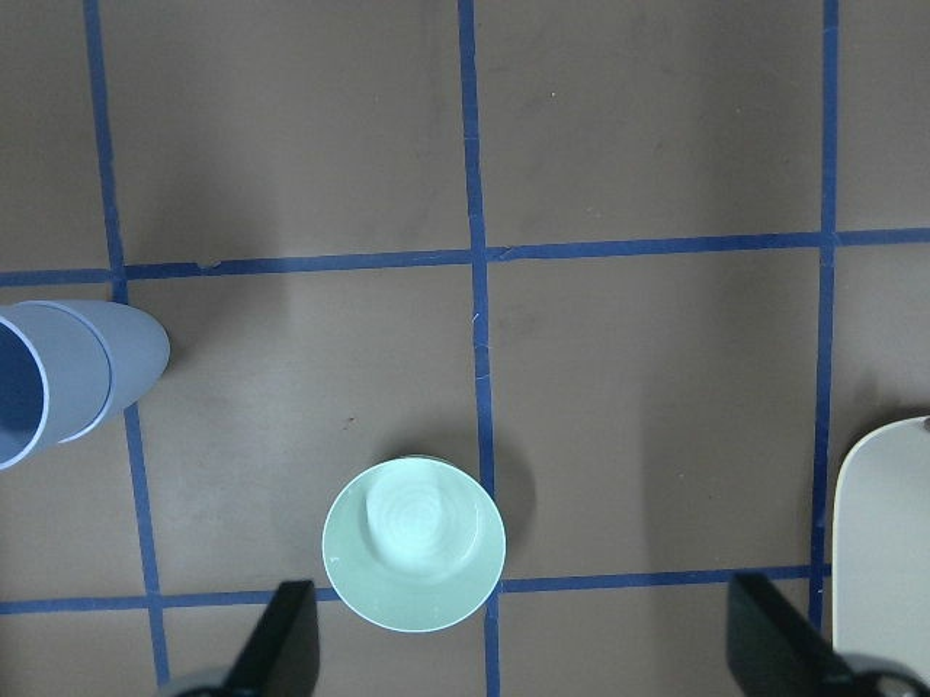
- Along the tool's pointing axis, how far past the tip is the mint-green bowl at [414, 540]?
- 31.2 cm
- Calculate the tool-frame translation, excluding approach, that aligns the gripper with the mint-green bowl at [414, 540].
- left 5.1 cm, then down 11.5 cm
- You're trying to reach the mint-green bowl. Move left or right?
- left
